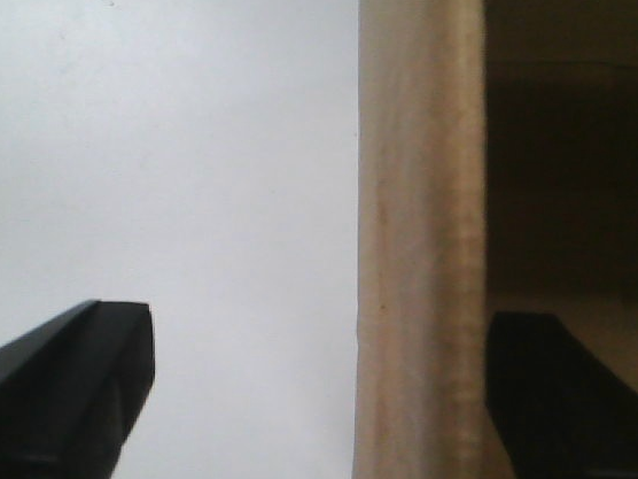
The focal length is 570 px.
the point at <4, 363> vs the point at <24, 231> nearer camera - The point at <4, 363>.
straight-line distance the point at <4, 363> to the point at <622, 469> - 3.5 inches.
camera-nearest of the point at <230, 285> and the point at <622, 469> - The point at <622, 469>.
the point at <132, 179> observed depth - 13.3 inches.
